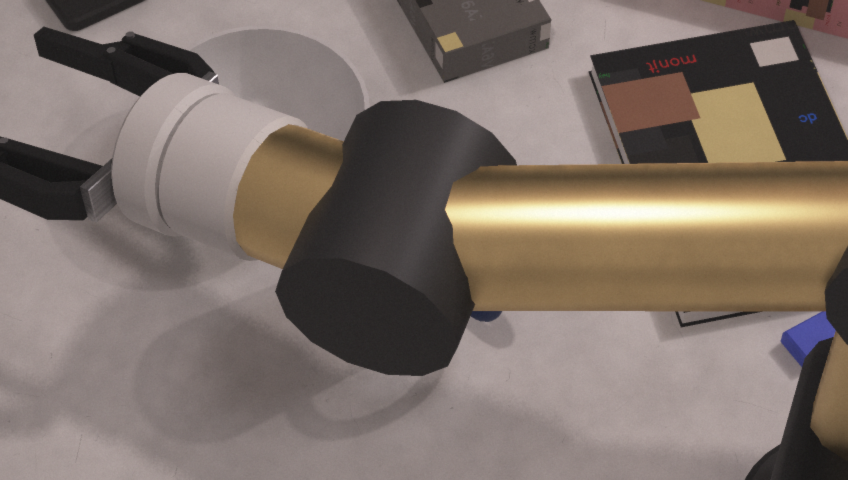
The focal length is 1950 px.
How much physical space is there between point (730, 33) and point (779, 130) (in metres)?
0.084

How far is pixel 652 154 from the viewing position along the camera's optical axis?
120.7 cm

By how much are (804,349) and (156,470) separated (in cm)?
37.9

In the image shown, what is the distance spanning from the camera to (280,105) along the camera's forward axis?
1.240m

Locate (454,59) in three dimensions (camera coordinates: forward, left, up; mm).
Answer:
(1246, -20, 115)

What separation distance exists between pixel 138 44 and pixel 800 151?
1.445ft

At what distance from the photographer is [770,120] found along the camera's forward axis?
1.223 meters

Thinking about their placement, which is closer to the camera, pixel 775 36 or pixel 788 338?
pixel 788 338

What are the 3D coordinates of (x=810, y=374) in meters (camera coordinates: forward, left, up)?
(0.988, -0.196, -0.068)

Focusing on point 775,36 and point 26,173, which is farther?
point 775,36

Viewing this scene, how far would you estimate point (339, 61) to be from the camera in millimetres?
1209

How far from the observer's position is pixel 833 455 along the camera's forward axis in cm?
94.0

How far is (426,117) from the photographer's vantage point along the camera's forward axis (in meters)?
0.863

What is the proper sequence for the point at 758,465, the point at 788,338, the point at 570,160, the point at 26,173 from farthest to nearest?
the point at 570,160 > the point at 788,338 > the point at 758,465 > the point at 26,173

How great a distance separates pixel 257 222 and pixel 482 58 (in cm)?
41.3

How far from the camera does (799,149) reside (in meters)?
1.209

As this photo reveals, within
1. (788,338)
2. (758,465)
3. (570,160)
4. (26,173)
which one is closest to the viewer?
(26,173)

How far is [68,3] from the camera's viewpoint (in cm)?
128.5

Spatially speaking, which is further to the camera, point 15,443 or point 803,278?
point 15,443

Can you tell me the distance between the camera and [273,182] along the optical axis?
34.31 inches

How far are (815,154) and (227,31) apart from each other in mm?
374

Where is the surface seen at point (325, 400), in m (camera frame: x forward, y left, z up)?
(1.123, 0.057, -0.093)

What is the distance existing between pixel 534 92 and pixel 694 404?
0.813 feet
